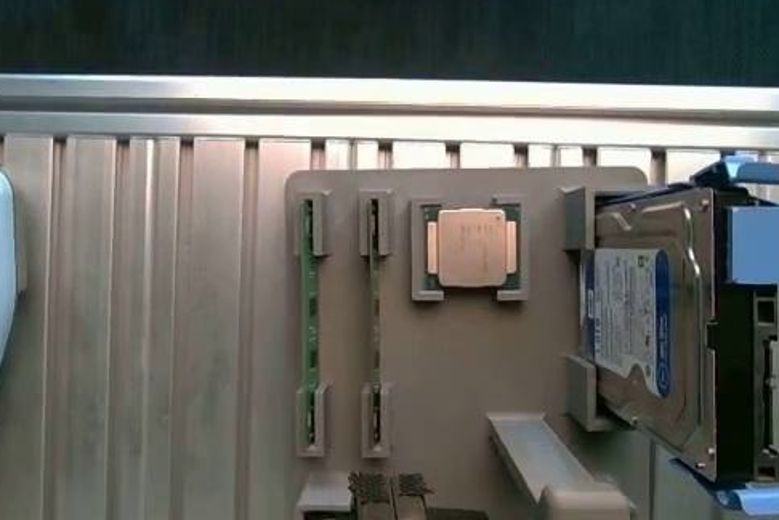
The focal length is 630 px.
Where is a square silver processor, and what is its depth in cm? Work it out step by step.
Location: (468, 246)
Edges: (430, 247), (515, 247)
Span in the image = 515 - 430 = 85 px
Physical span ≈ 4.7 cm
Distance from the camera = focal length · physical span / span in the image = 630 · 4.7 / 85 = 34.8 cm
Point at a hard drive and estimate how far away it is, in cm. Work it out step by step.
Location: (683, 272)
Edges: (676, 455), (687, 187)
Span in the image = √((687 - 676)² + (455 - 187)²) = 268 px
Physical span ≈ 10.2 cm
Distance from the camera = focal length · physical span / span in the image = 630 · 10.2 / 268 = 24.0 cm
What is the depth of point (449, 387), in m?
0.365
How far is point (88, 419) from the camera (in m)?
0.382
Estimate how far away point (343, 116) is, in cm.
37.8
